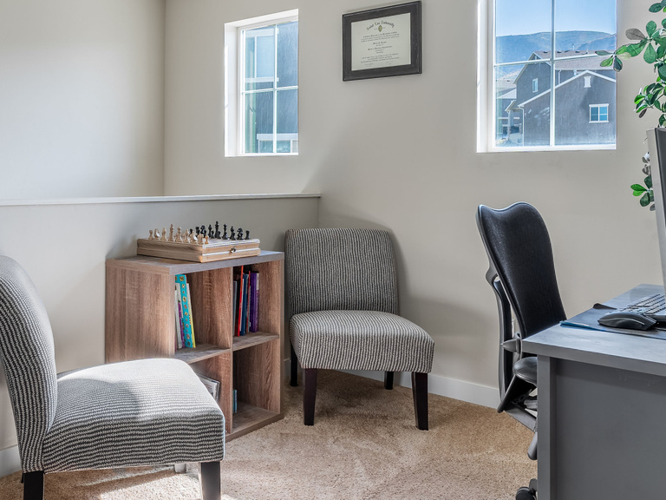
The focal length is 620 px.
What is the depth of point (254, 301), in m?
2.809
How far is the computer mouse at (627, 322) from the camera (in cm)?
147.2
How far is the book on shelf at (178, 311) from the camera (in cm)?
248.2
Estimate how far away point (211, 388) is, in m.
2.478
